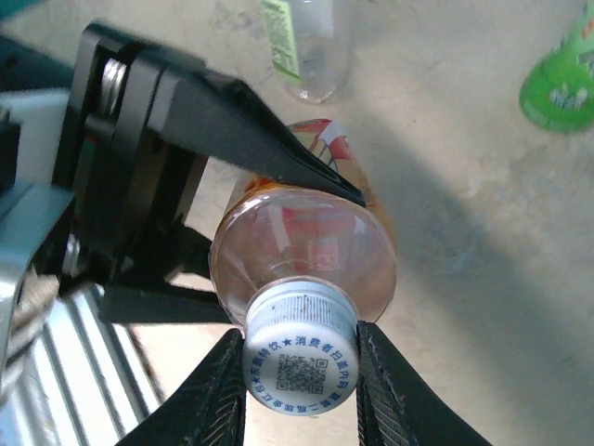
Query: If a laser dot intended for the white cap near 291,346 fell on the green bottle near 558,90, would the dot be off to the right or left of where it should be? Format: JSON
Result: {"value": "right"}
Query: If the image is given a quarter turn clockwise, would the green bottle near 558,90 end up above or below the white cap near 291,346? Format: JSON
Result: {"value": "below"}
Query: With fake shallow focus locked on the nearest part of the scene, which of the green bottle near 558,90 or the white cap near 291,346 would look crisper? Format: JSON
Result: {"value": "the white cap"}
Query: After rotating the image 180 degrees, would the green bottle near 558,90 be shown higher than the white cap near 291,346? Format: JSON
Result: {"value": "no"}
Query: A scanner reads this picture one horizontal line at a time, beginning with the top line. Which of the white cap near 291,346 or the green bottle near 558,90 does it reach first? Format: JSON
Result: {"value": "the green bottle"}
